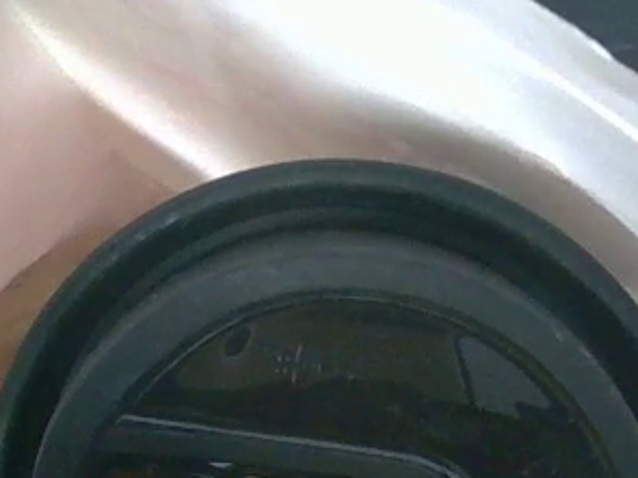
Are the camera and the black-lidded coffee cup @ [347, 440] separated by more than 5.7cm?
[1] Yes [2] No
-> [1]
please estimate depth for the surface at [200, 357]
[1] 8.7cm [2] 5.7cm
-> [1]
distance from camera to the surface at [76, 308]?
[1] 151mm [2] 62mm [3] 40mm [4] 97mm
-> [4]
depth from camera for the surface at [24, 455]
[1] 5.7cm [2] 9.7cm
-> [2]
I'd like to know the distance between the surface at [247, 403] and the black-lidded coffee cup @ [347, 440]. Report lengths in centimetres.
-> 1.1cm
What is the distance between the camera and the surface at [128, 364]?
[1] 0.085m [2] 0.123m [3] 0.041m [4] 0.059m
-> [1]
